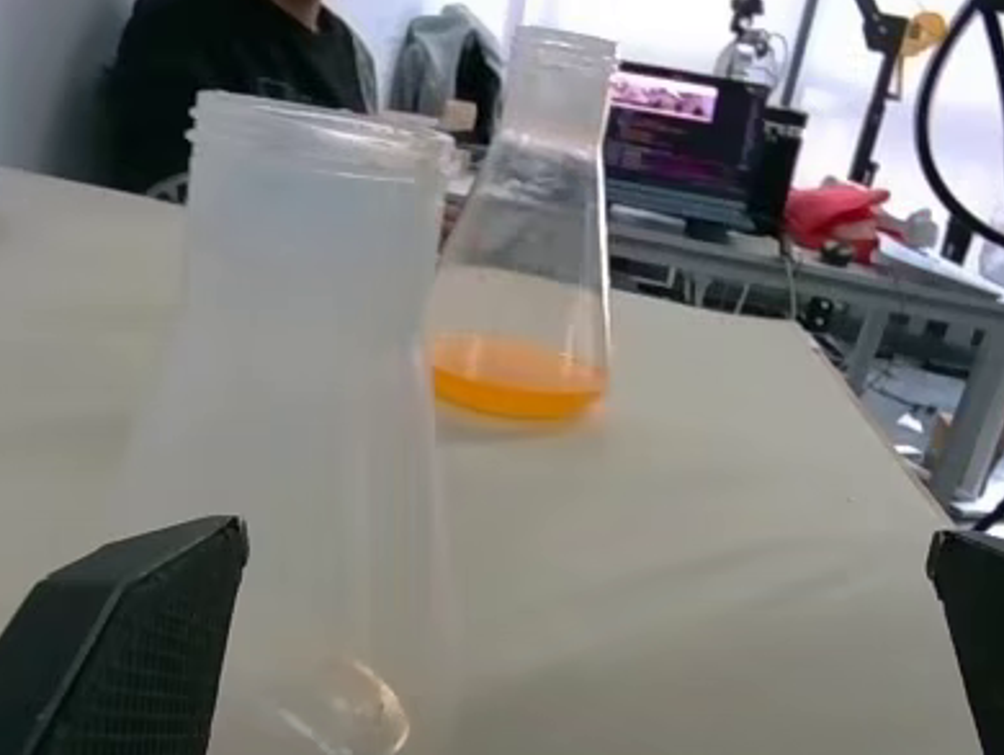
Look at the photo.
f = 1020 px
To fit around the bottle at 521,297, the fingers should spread 2.5 in.
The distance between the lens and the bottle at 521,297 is 17.4 in.
